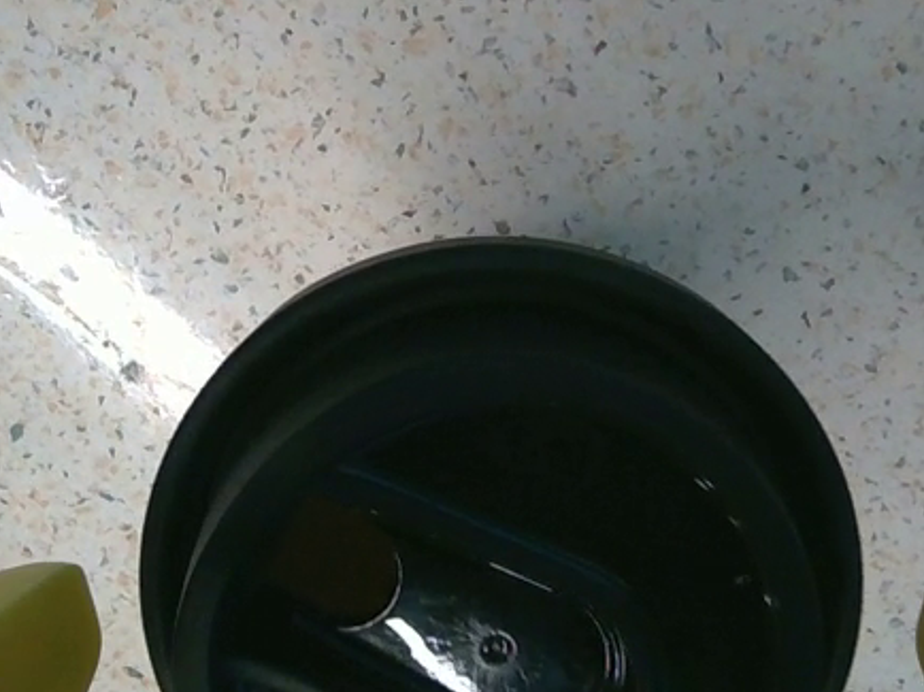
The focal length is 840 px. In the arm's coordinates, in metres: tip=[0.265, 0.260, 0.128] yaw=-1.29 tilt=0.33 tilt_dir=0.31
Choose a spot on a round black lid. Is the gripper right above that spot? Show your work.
Round black lid: at (501, 509)
Spot straight below the gripper: (505, 603)
Error right in the image ≈ 0.000 m
Error up in the image ≈ 0.012 m
Image right, in the arm's axes = (cos(yaw), sin(yaw)) = (cos(-1.29), sin(-1.29)) = (0.277, -0.961)
Image up, in the arm's axes = (-sin(yaw), cos(yaw)) = (0.961, 0.277)
Move = error right * image right + error up * image up = 0.000 * (0.277, -0.961) + 0.012 * (0.961, 0.277) = (0.012, 0.003) m
New position = tip + move = (0.265, 0.260) + (0.012, 0.003) = (0.277, 0.263) m
Length of the move = sqrt(0.012^2 + 0.003^2) = 0.012 m
Lined up (within 0.02 m)? 0.012 < 0.02, so yes
